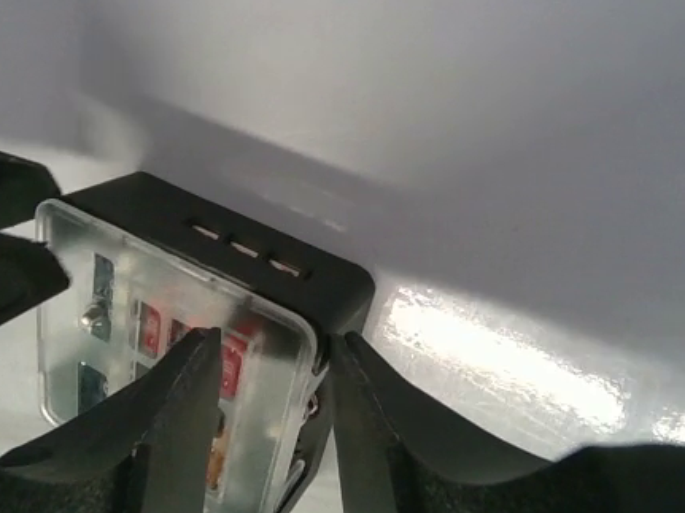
The camera is separated from the spot at pixel x=577, y=285 by 0.149 meters.
The camera is separated from the spot at pixel x=393, y=8 by 0.144 meters.
The camera is separated from the spot at pixel x=294, y=302 by 0.147 meters.
The camera is separated from the spot at pixel x=369, y=140 by 0.158 meters.
The camera is separated from the spot at pixel x=59, y=280 by 0.149 meters.
The camera is separated from the spot at pixel x=612, y=435 by 0.159 meters.
